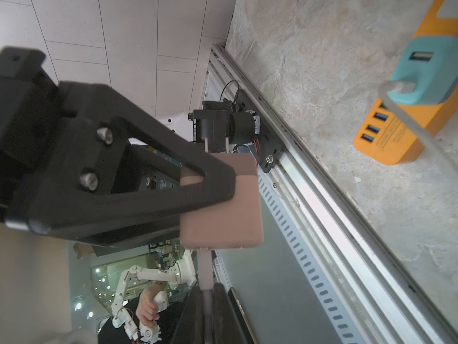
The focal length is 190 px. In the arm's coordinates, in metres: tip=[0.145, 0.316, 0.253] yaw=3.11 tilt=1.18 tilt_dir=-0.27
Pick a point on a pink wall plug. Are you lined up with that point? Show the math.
Pink wall plug: at (226, 214)
Going straight down, the gripper lands at: (442, 216)
Error right in the image ≈ -0.006 m
Error up in the image ≈ 0.035 m
Image right, in the arm's axes = (cos(yaw), sin(yaw)) = (cos(3.11), sin(3.11)) = (-1.000, 0.032)
Image up, in the arm's axes = (-sin(yaw), cos(yaw)) = (-0.032, -1.000)
Move = error right × image right + error up × image up = -0.006 × (-1.000, 0.032) + 0.035 × (-0.032, -1.000) = (0.005, -0.035) m
Goal = tip + move = (0.145, 0.316) + (0.005, -0.035) = (0.150, 0.281) m
Length of the move = √(0.005² + (-0.035)²) = 0.035 m
Lined up (within 0.02 m)? 0.035 ≥ 0.02, so no
